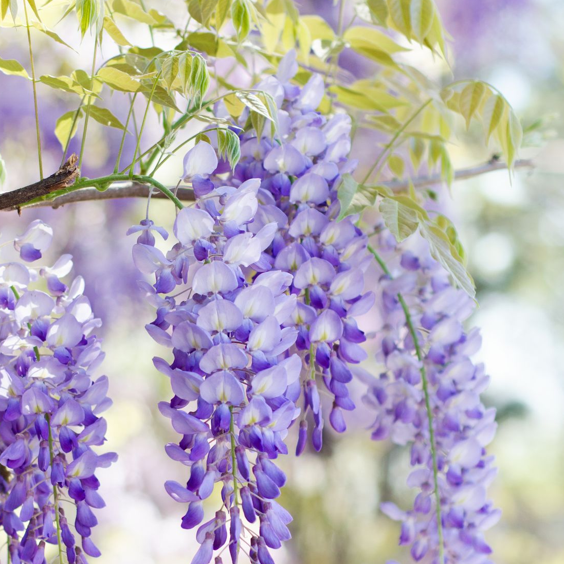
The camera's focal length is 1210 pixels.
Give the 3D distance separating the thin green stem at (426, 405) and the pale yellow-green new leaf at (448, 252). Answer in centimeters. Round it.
10 cm

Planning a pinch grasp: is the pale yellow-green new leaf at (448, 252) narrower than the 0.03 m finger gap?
Yes

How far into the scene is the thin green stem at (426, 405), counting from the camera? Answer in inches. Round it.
27 in

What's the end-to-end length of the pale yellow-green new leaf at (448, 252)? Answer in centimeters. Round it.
5 cm

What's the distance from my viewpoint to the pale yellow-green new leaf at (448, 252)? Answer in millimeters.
636 mm

